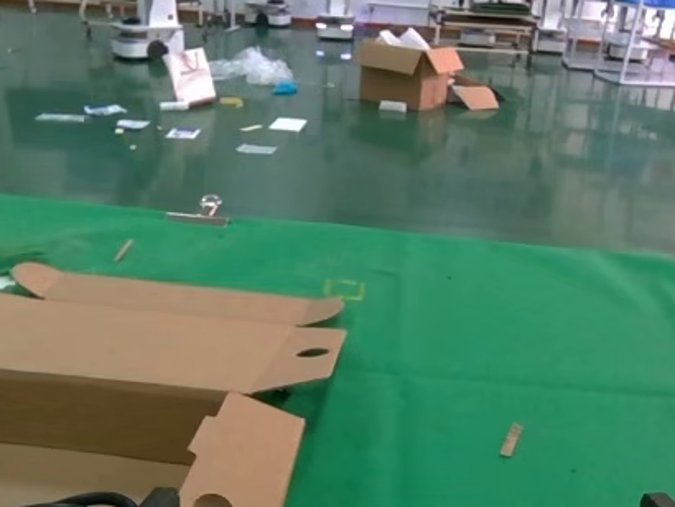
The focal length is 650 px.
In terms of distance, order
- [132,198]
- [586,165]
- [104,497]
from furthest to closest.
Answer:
[586,165] → [132,198] → [104,497]

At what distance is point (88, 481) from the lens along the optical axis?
0.405 m

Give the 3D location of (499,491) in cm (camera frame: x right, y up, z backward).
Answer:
(10.4, -15.2, -41.0)

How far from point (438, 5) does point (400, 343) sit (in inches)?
216.14

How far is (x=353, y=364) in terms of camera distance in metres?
0.524

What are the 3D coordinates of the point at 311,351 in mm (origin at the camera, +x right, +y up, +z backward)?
(-19, -73, -491)

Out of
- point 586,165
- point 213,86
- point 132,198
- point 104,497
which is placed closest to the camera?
point 104,497

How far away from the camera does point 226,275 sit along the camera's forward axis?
0.652 m

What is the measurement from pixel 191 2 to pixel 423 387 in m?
5.819

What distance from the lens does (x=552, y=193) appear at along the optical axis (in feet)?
9.781

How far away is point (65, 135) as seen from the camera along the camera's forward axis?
131.38 inches

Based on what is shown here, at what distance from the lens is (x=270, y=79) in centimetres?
440.0

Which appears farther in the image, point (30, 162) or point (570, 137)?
point (570, 137)

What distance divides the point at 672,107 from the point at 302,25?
331.9cm

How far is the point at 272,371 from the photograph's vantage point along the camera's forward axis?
45.7 cm

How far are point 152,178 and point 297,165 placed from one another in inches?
26.85

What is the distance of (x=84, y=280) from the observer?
24.53 inches

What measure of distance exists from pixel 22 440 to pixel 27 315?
0.424 feet

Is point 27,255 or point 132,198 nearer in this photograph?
point 27,255

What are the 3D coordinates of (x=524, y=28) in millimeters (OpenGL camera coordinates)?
(1558, 1873, -5232)

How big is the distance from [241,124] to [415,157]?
1019 mm

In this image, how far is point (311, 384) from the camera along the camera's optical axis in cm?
49.6

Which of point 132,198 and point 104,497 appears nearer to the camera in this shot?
point 104,497
